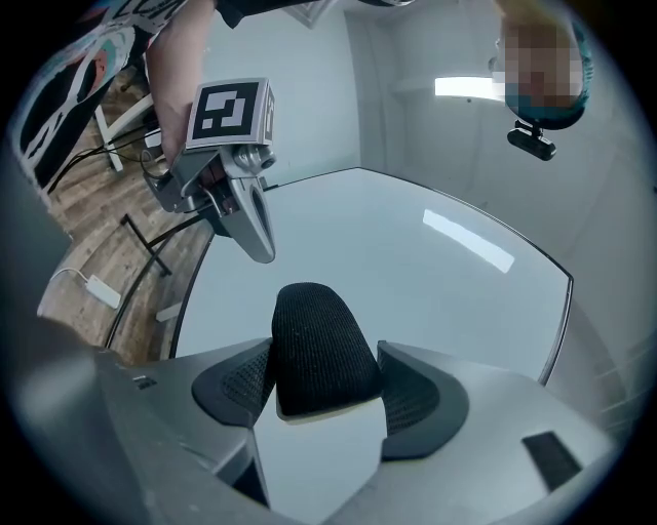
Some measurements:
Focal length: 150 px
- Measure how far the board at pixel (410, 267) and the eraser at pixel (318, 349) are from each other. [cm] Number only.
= 22.9
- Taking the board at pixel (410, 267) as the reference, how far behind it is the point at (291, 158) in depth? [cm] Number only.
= 137.6
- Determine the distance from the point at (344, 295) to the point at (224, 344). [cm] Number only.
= 20.3
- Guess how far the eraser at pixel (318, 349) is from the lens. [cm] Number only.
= 9.0
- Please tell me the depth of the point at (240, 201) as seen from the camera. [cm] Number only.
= 12.3
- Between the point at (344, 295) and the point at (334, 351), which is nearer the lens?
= point at (334, 351)
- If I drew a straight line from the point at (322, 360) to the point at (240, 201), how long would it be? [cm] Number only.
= 14.0
